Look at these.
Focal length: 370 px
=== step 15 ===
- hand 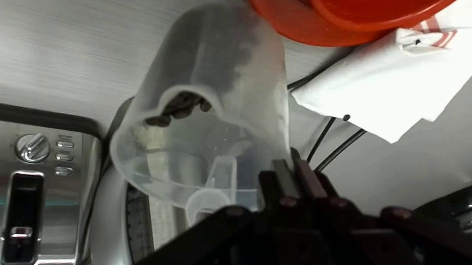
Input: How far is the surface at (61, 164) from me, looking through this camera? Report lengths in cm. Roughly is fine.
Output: ~38 cm
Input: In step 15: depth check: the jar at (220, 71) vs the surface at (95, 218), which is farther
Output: the surface at (95, 218)
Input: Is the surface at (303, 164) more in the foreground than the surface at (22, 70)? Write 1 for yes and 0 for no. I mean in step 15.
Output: 1
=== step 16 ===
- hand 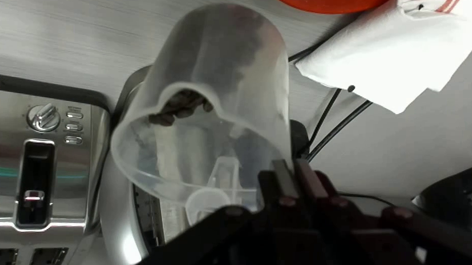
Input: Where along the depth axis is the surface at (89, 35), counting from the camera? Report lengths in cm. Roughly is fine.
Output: ~38 cm
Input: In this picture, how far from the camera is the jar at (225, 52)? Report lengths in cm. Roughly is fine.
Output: ~18 cm
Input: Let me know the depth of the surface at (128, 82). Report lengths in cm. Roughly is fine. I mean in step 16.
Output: ~45 cm
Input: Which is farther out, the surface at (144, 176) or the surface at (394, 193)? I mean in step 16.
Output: the surface at (394, 193)
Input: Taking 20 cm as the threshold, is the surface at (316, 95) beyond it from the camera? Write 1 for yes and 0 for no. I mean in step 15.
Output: 1
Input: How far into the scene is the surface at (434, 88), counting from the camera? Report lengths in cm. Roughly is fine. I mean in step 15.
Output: ~50 cm
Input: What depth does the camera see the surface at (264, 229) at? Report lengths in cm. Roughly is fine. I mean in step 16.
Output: ~12 cm
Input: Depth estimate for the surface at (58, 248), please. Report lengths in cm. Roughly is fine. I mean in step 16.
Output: ~40 cm
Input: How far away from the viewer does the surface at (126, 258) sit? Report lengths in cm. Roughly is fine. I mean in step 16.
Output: ~37 cm
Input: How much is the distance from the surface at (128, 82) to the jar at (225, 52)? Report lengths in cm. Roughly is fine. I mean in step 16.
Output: ~30 cm
